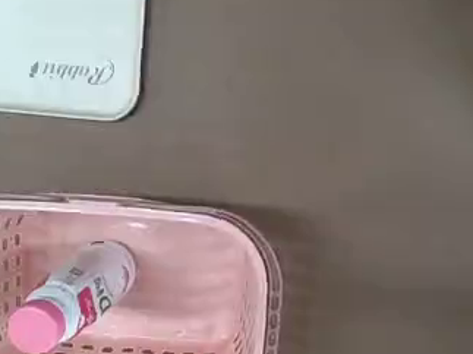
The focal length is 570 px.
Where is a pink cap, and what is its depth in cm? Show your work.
Location: (37, 324)
Edge pixels: (8, 326), (65, 326)
Apparent span = 65 - 8 = 57 px
Real span ≈ 4.1 cm
Depth = focal length × real span / apparent span = 570 × 4.1 / 57 = 41.0 cm
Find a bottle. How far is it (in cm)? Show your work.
Location: (76, 294)
Edge pixels: (52, 275), (94, 322)
Apparent span = √((94 - 52)² + (322 - 275)²) = 63 px
Real span ≈ 5.2 cm
Depth = focal length × real span / apparent span = 570 × 5.2 / 63 = 47.0 cm
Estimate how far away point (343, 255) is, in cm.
61.4
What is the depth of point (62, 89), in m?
0.586
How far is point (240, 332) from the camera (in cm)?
59.2
